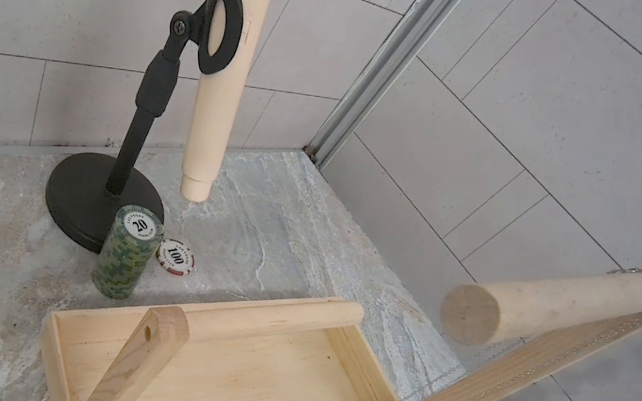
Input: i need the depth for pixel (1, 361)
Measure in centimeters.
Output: 25.3 centimeters
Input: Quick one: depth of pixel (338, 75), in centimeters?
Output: 65.7 centimeters
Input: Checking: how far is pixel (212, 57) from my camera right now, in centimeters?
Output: 31.2 centimeters
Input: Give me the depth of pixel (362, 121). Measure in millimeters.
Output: 758 millimeters
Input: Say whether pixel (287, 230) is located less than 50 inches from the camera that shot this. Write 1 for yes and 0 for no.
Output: 1
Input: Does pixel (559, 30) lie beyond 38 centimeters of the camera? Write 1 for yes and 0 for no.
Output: 1
